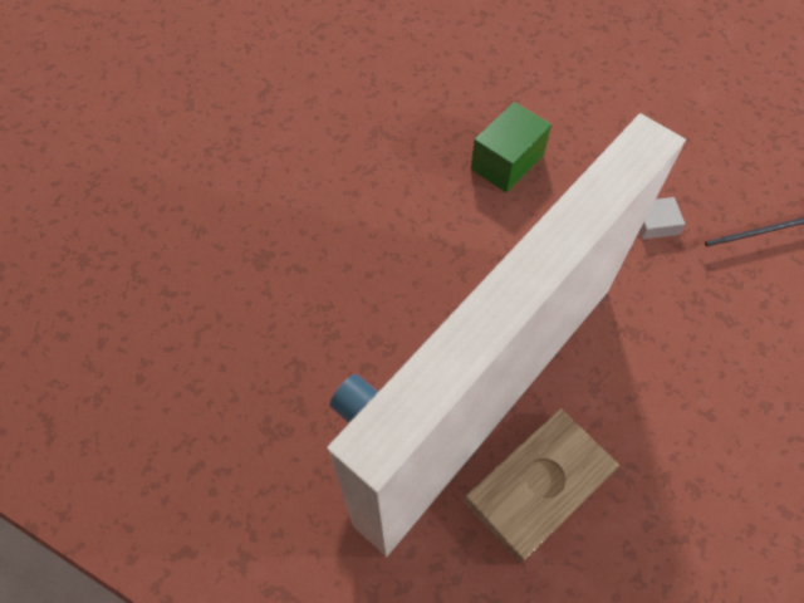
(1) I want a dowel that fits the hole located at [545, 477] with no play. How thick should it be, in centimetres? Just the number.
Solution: 1.8
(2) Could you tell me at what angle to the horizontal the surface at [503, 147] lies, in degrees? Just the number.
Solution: 1
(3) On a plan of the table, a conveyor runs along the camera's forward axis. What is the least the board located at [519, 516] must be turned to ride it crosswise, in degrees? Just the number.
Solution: 41
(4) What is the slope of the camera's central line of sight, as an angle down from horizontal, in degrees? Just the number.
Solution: 62
